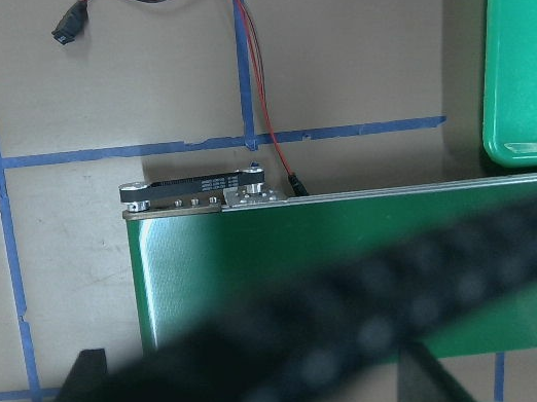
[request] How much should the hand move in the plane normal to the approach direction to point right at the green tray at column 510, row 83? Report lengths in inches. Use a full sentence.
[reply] Aligning the claw with the green tray at column 510, row 83 in gripper coordinates takes 10.3 inches to the right and 4.7 inches up.
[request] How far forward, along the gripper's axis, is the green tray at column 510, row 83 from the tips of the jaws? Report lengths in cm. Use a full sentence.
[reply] The green tray at column 510, row 83 lies ahead of the gripper tips, along the gripper axis, by 29.6 centimetres.
